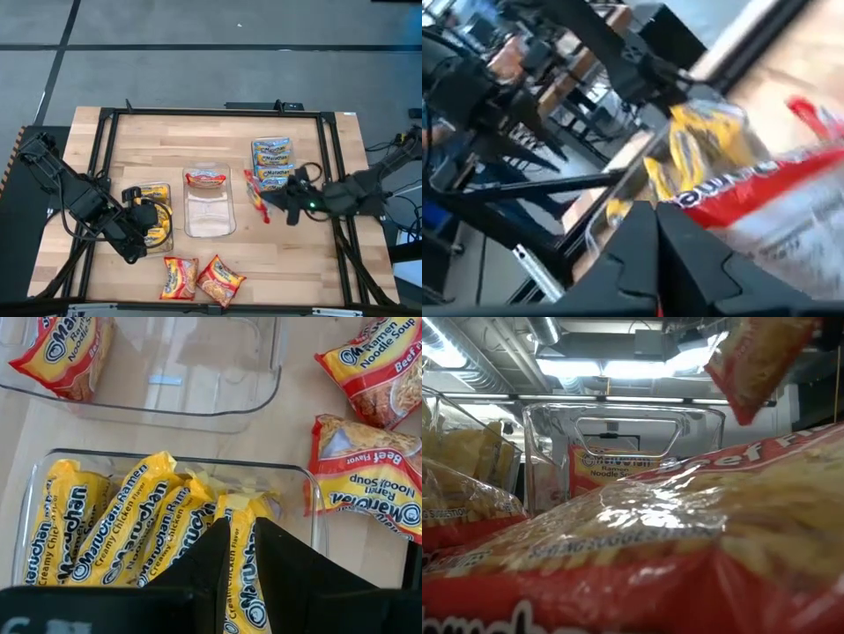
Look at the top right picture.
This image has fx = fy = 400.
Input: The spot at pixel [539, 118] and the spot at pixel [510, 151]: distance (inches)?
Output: 1.8 in
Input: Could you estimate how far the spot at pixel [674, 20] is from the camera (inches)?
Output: 98.6 in
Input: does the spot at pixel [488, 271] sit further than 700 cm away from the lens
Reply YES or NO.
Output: NO
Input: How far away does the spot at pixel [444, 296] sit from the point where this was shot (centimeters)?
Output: 406.8 cm
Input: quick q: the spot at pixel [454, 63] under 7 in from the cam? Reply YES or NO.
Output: NO
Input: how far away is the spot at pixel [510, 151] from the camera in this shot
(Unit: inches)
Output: 16.1 in
